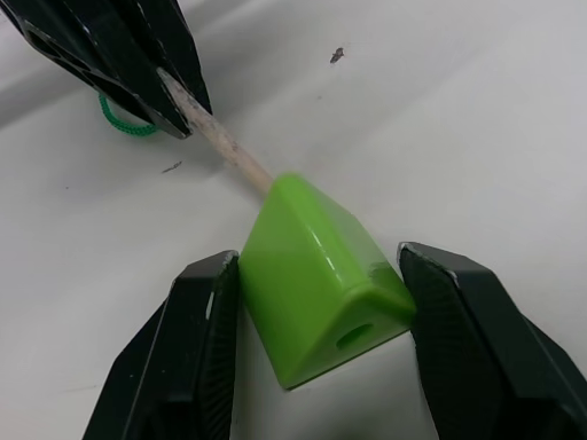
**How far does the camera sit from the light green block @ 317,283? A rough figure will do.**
roughly 76 mm

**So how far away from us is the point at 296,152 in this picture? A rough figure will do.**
roughly 122 mm

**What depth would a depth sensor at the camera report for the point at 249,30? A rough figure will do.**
roughly 153 mm

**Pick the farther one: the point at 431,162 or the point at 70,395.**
the point at 431,162

